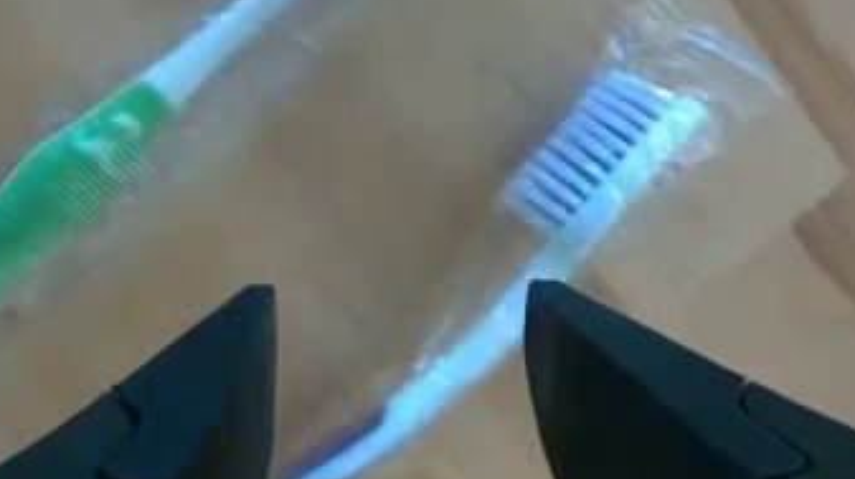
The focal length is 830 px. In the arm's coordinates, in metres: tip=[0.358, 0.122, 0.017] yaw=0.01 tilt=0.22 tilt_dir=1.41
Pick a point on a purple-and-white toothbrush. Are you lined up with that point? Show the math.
Purple-and-white toothbrush: at (549, 231)
Going straight down, the gripper lands at: (396, 275)
Offset right in the image ≈ 0.025 m
Offset up in the image ≈ 0.008 m
Image right, in the arm's axes = (cos(yaw), sin(yaw)) = (cos(0.01), sin(0.01)) = (1.000, 0.010)
Image up, in the arm's axes = (-sin(yaw), cos(yaw)) = (-0.010, 1.000)
Move = offset right * image right + offset up * image up = 0.025 * (1.000, 0.010) + 0.008 * (-0.010, 1.000) = (0.025, 0.008) m
Goal = tip + move = (0.358, 0.122) + (0.025, 0.008) = (0.383, 0.130) m
Distance to move = sqrt(0.025^2 + 0.008^2) = 0.026 m
Lined up (within 0.02 m)? 0.026 >= 0.02, so no
